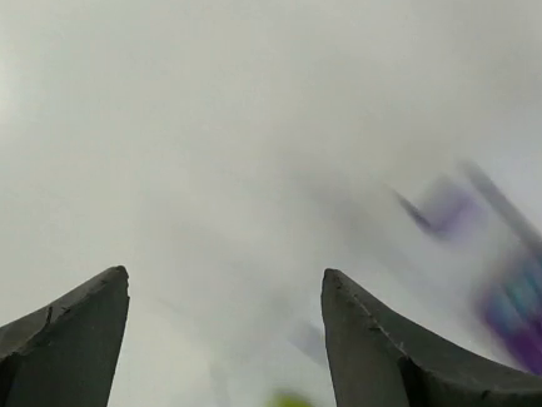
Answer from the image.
**Question:** Which is the more faraway one, point (308, 283) or point (84, 370)?
**Answer:** Point (308, 283) is farther.

**Question:** What is the depth value of point (83, 238), in millimetres? Roughly is fine.
**Answer:** Its depth is about 305 millimeters.

**Question:** what depth is point (120, 154) at
Answer in millimetres. Roughly is fine.
**Answer:** Depth: 294 millimeters.

**Question:** dist point (409, 152) to point (308, 283), in millimetres? Roughly is fine.
**Answer:** They're about 111 millimeters apart.

**Question:** Tell me the distance between the camera and point (480, 35). Answer in millimetres. Roughly is fine.
**Answer:** About 312 millimeters from the camera.

**Question:** How far off is point (409, 152) from whoever took this picture, in millimetres? Roughly is fine.
**Answer:** It's about 327 millimeters away.

**Question:** Estimate how far from the lens point (59, 193) is. Answer in millimetres. Roughly is fine.
**Answer:** It's roughly 294 millimeters from the lens.

**Question:** how far is it point (83, 238) to point (480, 35)
Answer in millimetres. Roughly is fine.
**Answer:** My estimate is 278 millimeters.

